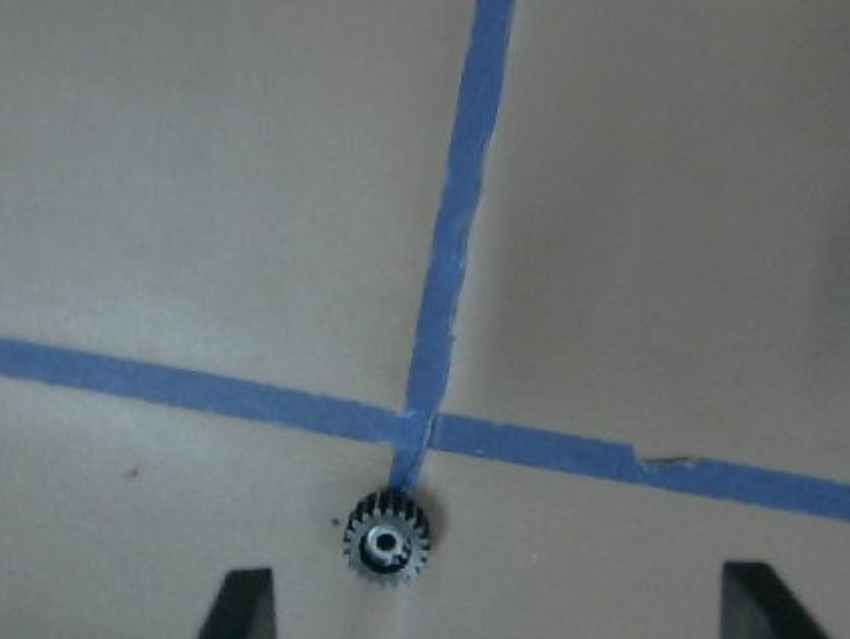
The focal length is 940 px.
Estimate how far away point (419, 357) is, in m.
0.24
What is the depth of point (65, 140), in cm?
23.2
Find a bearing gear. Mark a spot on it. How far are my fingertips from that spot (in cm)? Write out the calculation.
Where the fingertips would meet: pixel (493, 601), depth: about 16.0 cm
Bearing gear: pixel (387, 531), depth: about 23.5 cm
Ahead = object depth - fingertip depth = 23.5 - 16.0 = 7.5 cm
Right of the fingertips: about -2.1 cm
Down from the fingertips: about 0.9 cm
Distance = sqrt(ahead^2 + right^2 + down^2) = sqrt(7.5^2 + (-2.1)^2 + 0.9^2) = 7.8 cm
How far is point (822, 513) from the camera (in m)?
0.24
